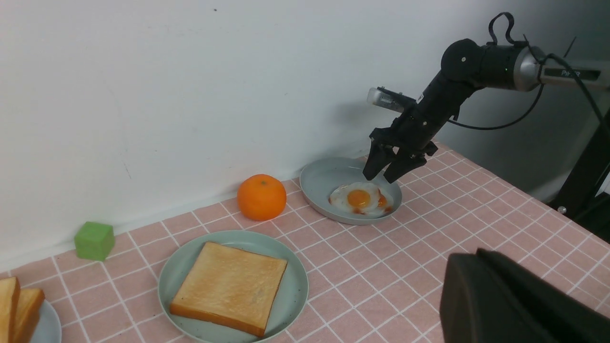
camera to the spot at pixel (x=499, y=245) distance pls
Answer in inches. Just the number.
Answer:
28.0
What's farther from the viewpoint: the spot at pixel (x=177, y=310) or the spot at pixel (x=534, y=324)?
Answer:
spot at pixel (x=177, y=310)
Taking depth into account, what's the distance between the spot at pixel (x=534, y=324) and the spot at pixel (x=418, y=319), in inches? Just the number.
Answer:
20.1
